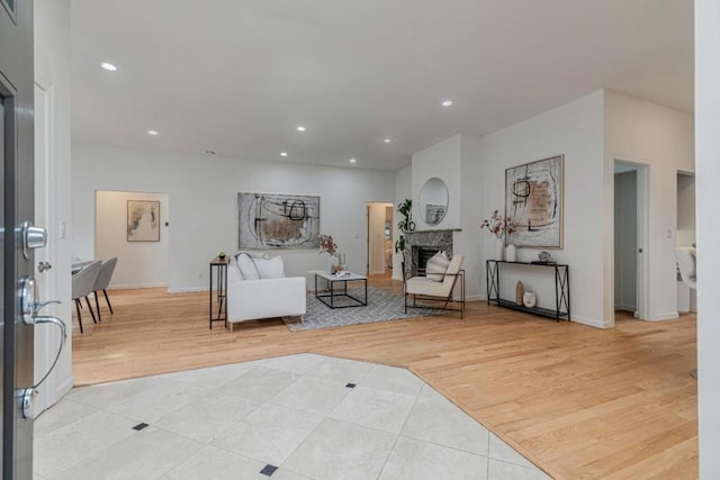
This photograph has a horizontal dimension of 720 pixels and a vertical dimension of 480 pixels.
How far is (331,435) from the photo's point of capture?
174 centimetres

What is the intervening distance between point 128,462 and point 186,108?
3.98 metres

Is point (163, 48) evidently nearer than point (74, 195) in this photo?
Yes

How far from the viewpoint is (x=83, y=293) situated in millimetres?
3539

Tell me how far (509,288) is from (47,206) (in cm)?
528

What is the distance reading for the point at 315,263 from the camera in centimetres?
725

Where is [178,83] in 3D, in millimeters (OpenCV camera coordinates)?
(-1954, -1682, 3533)

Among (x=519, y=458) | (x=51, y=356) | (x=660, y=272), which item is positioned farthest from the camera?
(x=660, y=272)

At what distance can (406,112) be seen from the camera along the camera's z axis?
439cm

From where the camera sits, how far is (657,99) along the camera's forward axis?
3988 mm

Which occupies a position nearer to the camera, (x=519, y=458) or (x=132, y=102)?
(x=519, y=458)

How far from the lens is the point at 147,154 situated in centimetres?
617

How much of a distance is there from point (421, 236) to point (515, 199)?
1.89 meters

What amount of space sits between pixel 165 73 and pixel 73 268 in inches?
106

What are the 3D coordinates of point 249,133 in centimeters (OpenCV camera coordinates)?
(-174, -168, 517)

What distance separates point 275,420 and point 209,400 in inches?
20.8

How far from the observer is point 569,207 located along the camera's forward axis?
411cm

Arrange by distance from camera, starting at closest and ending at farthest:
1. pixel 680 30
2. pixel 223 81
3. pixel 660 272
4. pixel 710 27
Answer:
pixel 710 27 < pixel 680 30 < pixel 223 81 < pixel 660 272

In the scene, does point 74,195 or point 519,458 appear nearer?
point 519,458

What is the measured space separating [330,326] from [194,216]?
418 cm

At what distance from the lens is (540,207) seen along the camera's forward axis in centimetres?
446

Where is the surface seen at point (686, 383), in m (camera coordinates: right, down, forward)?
(2.32, 1.02, 2.33)

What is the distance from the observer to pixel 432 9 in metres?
2.42
